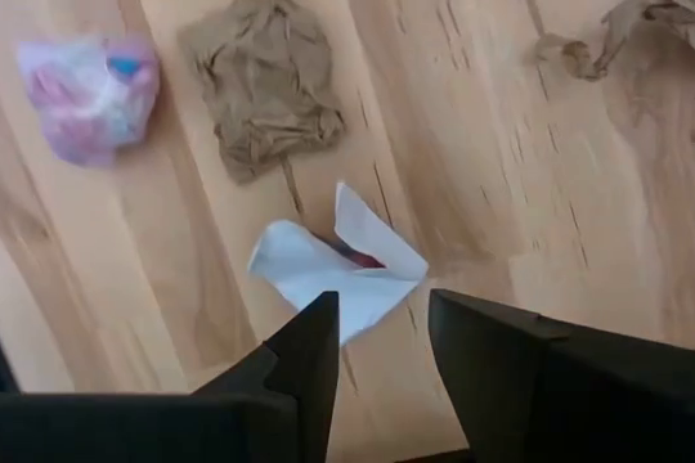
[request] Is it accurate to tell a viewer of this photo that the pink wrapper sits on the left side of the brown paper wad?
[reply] yes
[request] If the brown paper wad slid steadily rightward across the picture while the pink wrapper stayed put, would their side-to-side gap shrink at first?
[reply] no
